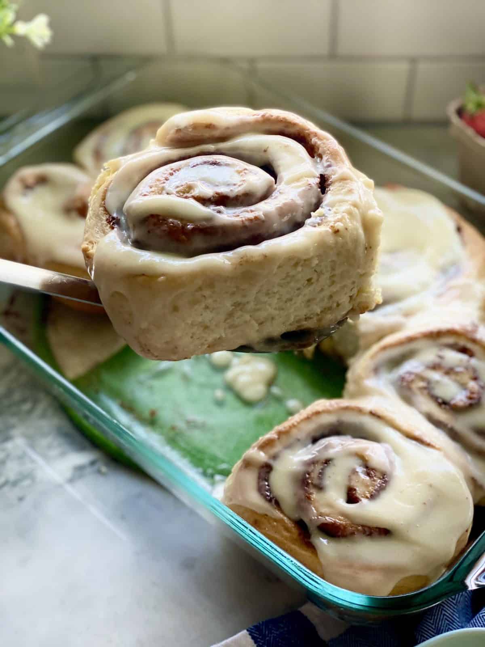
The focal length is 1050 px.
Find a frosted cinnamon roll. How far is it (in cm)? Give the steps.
Location: (233, 235)
Opposite edges: (85, 258), (380, 214)
Apparent size = sqrt((380 - 85)^2 + (258 - 214)^2) = 298 px
Real size: about 9.0 cm
Depth = focal length * real size / apparent size = 1050 * 9.0 / 298 = 31.7 cm
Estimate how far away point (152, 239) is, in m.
0.311
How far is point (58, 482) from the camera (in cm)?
38.9
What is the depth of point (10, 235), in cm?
43.4
